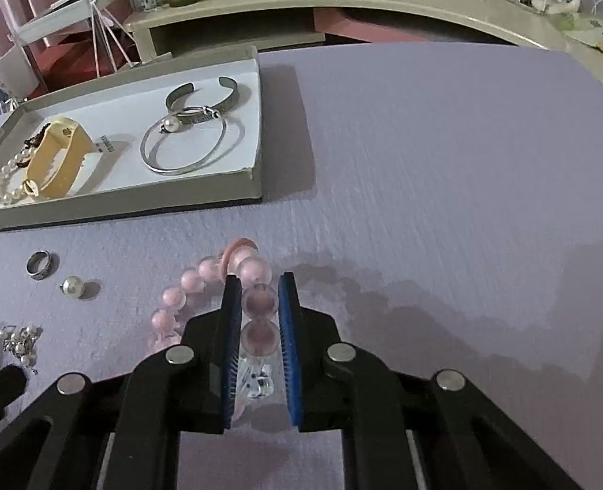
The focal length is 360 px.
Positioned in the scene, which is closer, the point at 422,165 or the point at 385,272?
the point at 385,272

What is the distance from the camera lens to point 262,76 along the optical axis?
12.32 inches

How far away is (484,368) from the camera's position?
5.62 inches

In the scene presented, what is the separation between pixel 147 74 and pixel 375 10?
1.567 feet

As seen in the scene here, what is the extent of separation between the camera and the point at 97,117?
0.298 metres

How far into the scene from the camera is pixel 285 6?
54.1 centimetres

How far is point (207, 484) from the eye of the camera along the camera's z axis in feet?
0.396

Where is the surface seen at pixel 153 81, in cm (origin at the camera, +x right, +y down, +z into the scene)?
(-14.9, -16.4, 31.1)

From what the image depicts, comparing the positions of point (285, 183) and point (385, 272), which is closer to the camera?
point (385, 272)

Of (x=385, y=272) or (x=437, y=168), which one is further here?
(x=437, y=168)

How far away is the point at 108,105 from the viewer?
30.9 cm

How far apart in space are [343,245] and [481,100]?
200 millimetres

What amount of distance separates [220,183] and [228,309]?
116mm

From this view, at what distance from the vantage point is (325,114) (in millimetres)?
264

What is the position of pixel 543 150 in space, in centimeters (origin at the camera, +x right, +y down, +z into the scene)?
(19.2, -6.4, 22.4)

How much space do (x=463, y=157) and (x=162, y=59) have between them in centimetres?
59.7

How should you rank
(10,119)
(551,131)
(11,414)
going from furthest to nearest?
(10,119)
(551,131)
(11,414)

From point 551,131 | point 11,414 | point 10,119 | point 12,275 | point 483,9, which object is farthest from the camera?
point 483,9

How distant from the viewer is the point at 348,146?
0.783 ft

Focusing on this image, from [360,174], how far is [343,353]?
0.161 m

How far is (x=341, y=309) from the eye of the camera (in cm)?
16.9

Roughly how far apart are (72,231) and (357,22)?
1.963ft

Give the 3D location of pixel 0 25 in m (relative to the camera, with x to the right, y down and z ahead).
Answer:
(-0.930, -0.655, 0.642)
